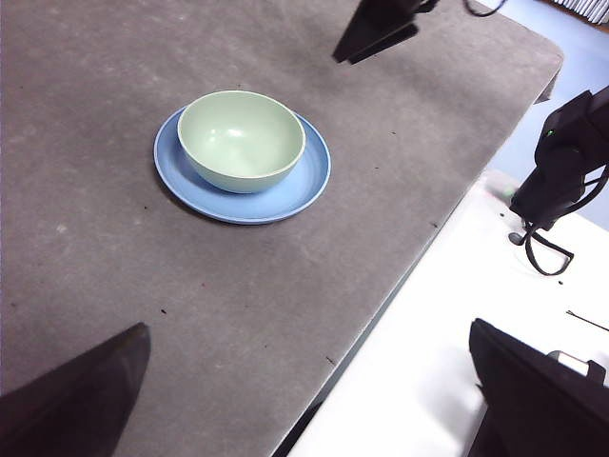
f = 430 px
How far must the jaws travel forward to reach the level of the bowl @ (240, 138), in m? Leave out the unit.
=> 0.424
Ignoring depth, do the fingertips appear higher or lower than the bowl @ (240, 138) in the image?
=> lower
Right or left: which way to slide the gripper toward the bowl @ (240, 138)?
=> left
